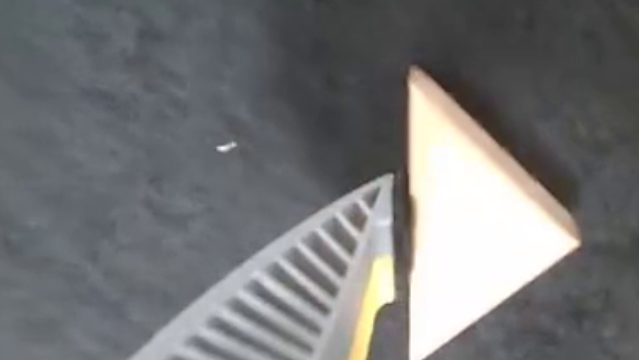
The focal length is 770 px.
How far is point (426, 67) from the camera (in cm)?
11.0
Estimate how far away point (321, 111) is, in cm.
11.4
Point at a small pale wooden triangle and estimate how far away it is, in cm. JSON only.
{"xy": [483, 222], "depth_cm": 11.1}
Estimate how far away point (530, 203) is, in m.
0.11
